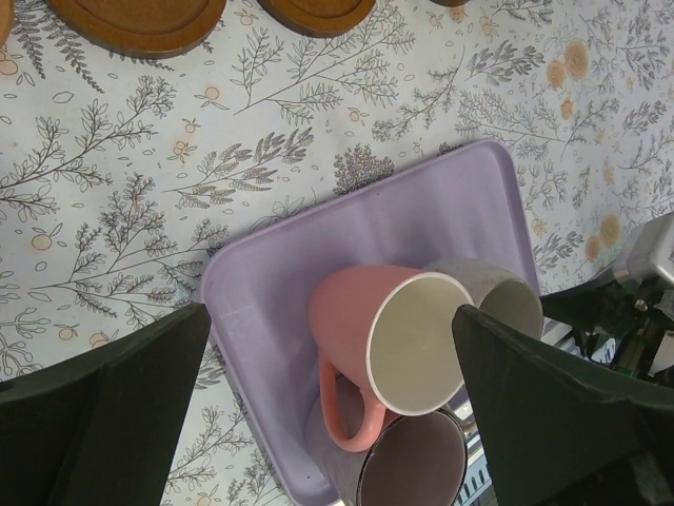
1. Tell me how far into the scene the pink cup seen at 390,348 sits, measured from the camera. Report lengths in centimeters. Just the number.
27.7
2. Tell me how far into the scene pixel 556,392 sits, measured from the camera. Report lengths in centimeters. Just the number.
8.1
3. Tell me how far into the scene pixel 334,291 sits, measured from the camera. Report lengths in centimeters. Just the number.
27.0
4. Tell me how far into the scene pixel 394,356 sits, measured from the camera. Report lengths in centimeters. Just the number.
27.1
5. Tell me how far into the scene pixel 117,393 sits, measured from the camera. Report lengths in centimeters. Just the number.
8.8
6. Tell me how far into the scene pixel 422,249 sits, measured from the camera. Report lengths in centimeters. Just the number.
35.4
